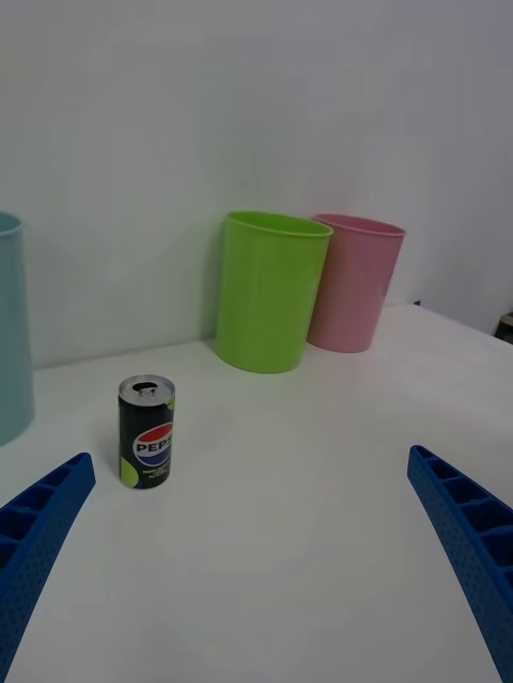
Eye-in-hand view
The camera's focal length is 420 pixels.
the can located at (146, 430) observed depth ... 38.0 cm
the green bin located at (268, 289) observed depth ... 60.6 cm
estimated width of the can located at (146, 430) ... 4.9 cm
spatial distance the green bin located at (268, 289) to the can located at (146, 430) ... 29.9 cm
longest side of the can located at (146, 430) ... 11.1 cm
